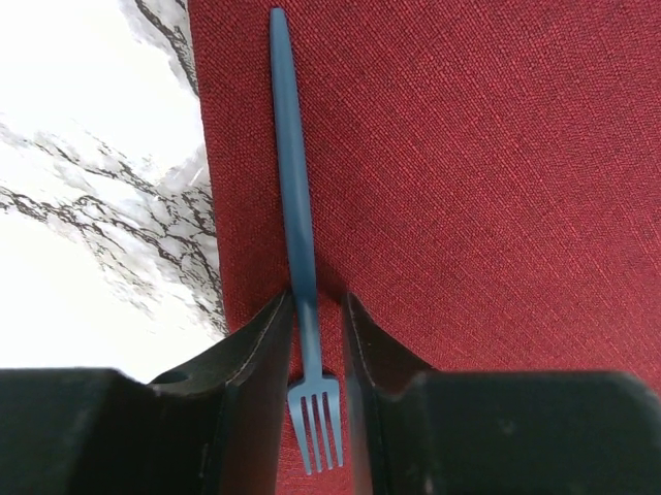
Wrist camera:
depth of the napkin seen at (x=465, y=175)
Report lengths in cm. Digits only.
Answer: 13.7
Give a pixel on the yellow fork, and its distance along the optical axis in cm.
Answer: not visible
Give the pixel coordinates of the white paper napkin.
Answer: no white paper napkin in view
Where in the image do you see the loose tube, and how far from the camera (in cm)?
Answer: not in this picture
